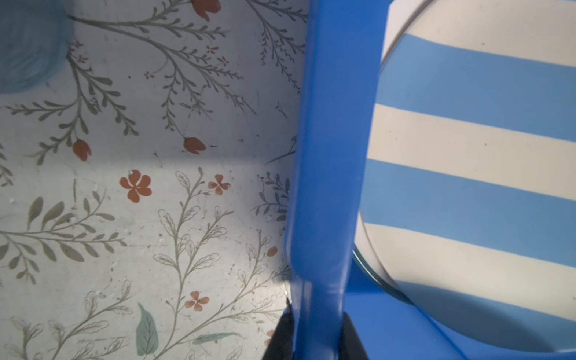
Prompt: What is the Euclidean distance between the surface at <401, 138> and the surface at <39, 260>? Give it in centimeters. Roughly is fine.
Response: Estimated: 21 centimeters.

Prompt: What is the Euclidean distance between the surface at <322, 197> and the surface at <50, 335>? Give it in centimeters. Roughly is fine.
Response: Estimated: 20 centimeters.

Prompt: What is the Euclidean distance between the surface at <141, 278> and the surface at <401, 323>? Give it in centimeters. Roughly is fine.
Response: Estimated: 17 centimeters.

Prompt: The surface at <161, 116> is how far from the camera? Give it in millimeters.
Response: The surface at <161, 116> sits about 152 millimeters away.

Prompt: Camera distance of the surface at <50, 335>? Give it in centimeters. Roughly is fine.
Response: It's 16 centimeters away.

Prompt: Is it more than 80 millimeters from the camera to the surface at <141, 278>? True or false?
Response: True.

